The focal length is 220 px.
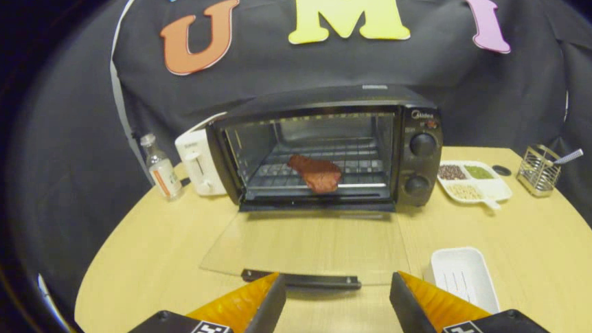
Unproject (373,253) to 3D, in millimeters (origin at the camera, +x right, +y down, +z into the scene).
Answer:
(102, 135, 265)

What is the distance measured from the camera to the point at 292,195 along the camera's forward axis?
36.9 cm

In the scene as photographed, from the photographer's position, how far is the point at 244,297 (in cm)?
10.4

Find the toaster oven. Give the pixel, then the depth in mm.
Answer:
[327,146], 511 mm

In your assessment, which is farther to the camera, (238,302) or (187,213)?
(187,213)

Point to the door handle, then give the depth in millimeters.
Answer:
[300, 279], 211 millimeters

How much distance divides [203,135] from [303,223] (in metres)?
0.277

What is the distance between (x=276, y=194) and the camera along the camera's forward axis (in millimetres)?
378

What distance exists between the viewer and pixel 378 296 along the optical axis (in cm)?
19.7

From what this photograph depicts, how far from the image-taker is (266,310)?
0.094 metres

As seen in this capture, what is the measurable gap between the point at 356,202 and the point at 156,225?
0.451 metres

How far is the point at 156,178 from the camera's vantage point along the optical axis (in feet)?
1.595

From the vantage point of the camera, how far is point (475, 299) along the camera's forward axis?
0.135m

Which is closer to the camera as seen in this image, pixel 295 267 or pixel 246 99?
pixel 295 267

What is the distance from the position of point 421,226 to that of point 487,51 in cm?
71.2

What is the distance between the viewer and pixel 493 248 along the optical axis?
0.200 metres

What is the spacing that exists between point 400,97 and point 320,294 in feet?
1.052

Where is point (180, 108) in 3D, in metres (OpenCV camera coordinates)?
(-0.432, -0.249, 0.701)

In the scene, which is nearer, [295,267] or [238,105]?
[295,267]
